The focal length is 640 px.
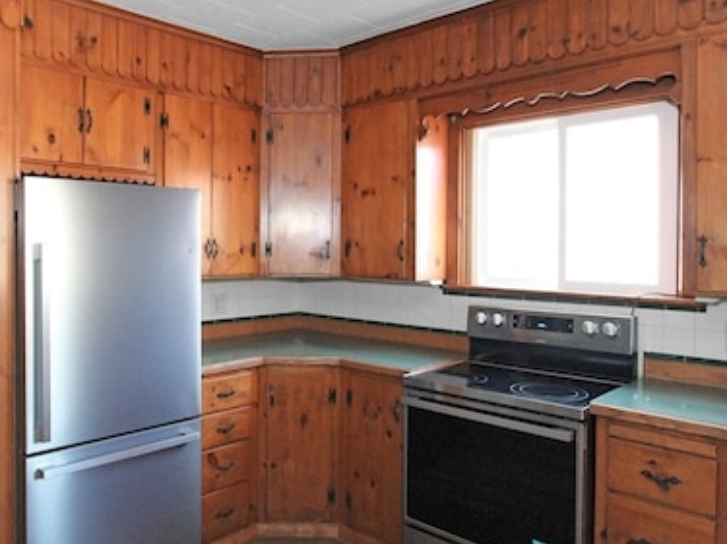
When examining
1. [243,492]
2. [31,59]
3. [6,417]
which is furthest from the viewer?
[243,492]

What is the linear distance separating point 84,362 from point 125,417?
29 centimetres

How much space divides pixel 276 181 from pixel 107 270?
1.36m

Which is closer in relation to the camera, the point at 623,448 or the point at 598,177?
the point at 623,448

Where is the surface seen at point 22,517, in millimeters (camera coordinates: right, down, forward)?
(-1231, 891, 2149)

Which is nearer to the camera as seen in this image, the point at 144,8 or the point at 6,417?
the point at 6,417

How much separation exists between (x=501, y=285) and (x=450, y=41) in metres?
1.18

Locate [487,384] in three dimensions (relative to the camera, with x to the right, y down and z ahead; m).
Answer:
(0.48, 0.45, 2.66)

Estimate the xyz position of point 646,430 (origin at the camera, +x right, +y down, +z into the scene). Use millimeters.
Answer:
(905, 521, 2232)

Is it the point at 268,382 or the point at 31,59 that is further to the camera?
the point at 268,382

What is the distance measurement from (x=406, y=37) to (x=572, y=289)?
1.45 meters

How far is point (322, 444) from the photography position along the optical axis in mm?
3144

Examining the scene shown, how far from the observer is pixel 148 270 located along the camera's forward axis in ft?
8.17

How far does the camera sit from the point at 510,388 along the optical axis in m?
2.61

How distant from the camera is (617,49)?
2.67 meters

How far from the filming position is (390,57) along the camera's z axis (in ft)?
10.9

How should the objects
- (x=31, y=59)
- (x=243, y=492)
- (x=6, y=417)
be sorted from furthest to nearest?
(x=243, y=492), (x=31, y=59), (x=6, y=417)

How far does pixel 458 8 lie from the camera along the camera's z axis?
3.05m

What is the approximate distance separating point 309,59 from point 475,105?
1003mm

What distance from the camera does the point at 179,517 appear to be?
2624 millimetres

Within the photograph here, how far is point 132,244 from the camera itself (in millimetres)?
2436

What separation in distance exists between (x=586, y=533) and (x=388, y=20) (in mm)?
2362

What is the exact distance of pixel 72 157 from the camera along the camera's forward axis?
2685 mm
